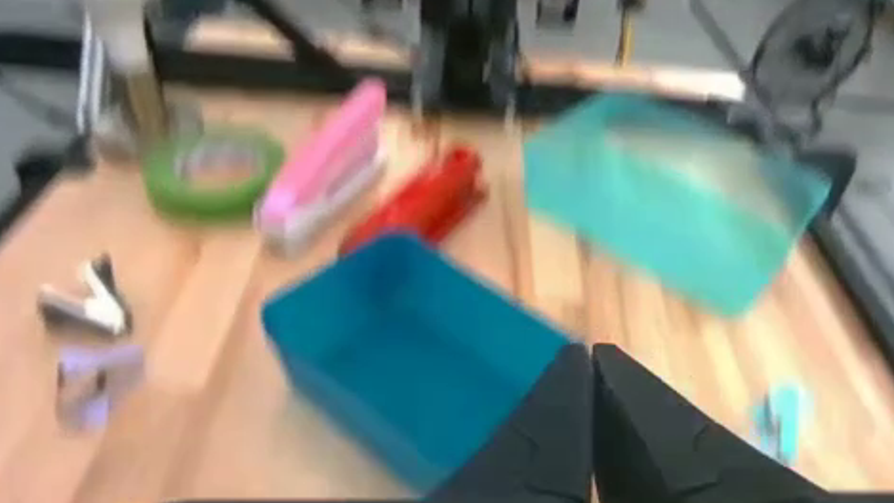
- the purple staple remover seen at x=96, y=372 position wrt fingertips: 284 mm to the left, 141 mm down, 236 mm forward.
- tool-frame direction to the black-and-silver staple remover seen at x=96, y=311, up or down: Down.
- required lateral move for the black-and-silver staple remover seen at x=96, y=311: Left.
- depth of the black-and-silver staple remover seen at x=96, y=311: 427 mm.
